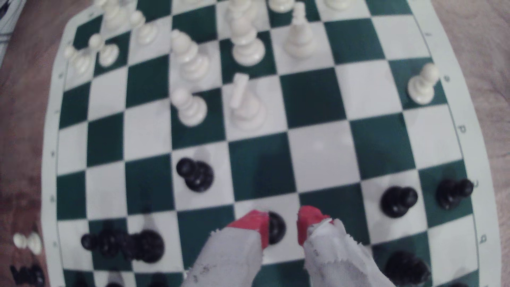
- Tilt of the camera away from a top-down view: 18°
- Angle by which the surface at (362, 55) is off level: 0°
